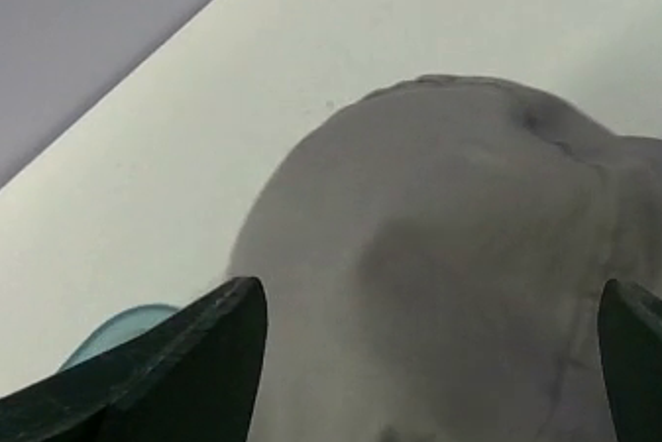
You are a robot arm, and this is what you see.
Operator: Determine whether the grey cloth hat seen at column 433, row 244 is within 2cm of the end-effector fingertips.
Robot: no
